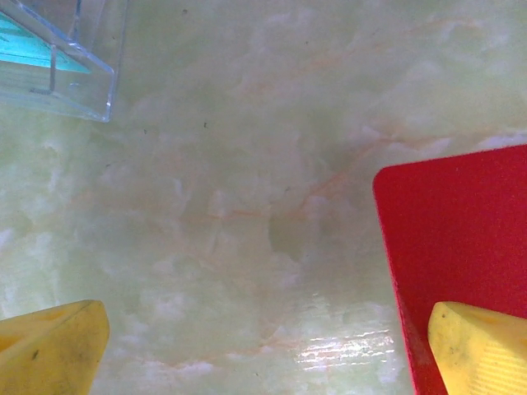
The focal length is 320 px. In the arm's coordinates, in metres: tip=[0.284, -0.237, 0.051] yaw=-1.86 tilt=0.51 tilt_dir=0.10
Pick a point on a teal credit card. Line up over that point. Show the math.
Teal credit card: at (22, 47)
Where the gripper would land: (287, 267)
Gap right in the image ≈ -0.111 m
Gap up in the image ≈ 0.091 m
Image right, in the arm's axes = (cos(yaw), sin(yaw)) = (cos(-1.86), sin(-1.86)) = (-0.285, -0.958)
Image up, in the arm's axes = (-sin(yaw), cos(yaw)) = (0.958, -0.285)
Move = gap right × image right + gap up × image up = -0.111 × (-0.285, -0.958) + 0.091 × (0.958, -0.285) = (0.119, 0.080) m
New position = tip + move = (0.284, -0.237) + (0.119, 0.080) = (0.403, -0.157) m
Length of the move = √(0.119² + 0.080²) = 0.143 m
Lined up before the move (within 0.02 m)? 0.143 ≥ 0.02, so no
